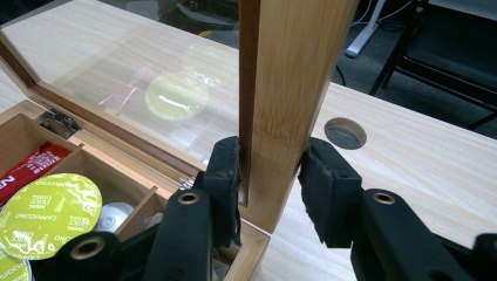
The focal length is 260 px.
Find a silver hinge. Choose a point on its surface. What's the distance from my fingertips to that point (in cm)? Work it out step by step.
Where the fingertips would meet: pixel (268, 155), depth: about 11.2 cm
Silver hinge: pixel (58, 122), depth: about 19.8 cm
Forward = object depth - fingertip depth = 19.8 - 11.2 = 8.6 cm
Right of the fingertips: about -15.8 cm
Down from the fingertips: about -2.1 cm
Straight-line distance = sqrt(forward^2 + right^2 + down^2) = sqrt(8.6^2 + (-15.8)^2 + (-2.1)^2) = 18.1 cm
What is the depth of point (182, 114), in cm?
31.1
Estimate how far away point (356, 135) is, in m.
0.311
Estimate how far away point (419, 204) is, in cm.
24.9
